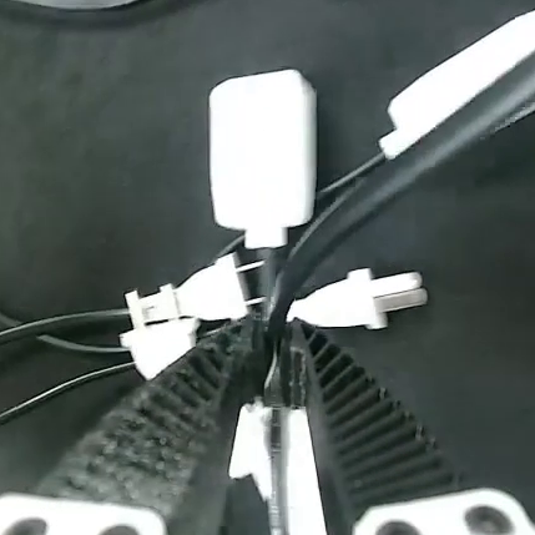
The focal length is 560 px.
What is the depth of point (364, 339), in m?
0.201
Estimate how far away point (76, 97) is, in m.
0.221
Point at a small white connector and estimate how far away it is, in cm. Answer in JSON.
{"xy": [172, 317], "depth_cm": 20.5}
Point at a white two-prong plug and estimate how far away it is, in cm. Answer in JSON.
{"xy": [361, 302], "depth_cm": 18.8}
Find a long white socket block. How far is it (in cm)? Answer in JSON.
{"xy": [478, 74], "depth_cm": 17.2}
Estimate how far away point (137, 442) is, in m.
0.091
